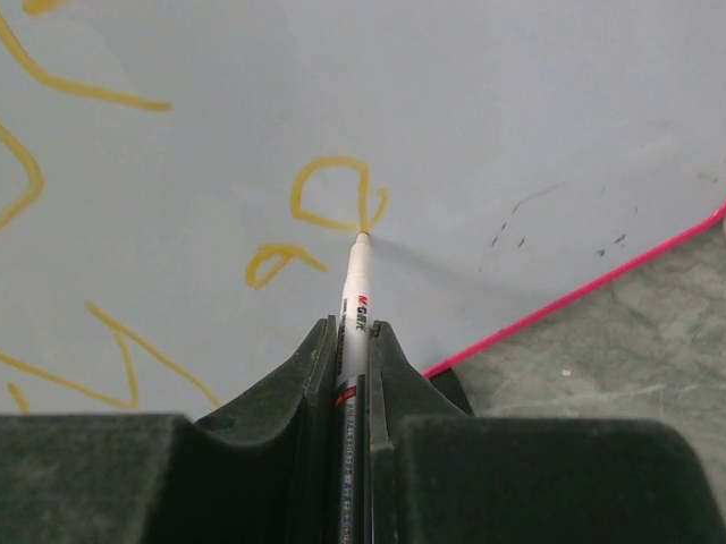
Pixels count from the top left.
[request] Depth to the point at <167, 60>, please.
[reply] 16.3 cm.
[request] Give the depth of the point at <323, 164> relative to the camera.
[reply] 19.5 cm.
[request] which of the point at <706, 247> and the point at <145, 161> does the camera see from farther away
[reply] The point at <706, 247>.
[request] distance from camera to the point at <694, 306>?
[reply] 24.7 cm.
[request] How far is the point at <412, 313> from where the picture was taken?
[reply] 24.3 cm.
